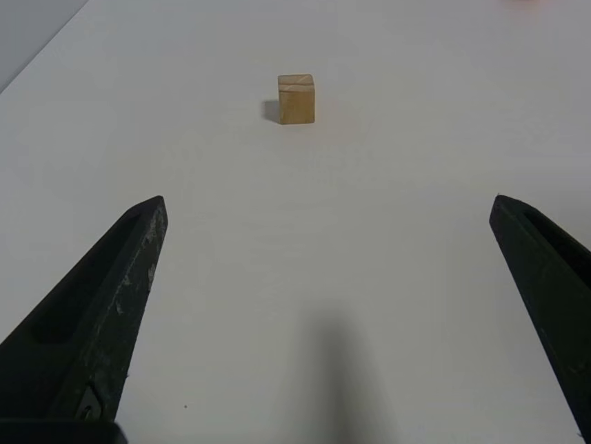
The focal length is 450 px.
the spot at pixel (186,22) depth value: 44.2 centimeters
depth at the spot at pixel (429,57): 37.8 centimeters
cube (x, y): (296,99)
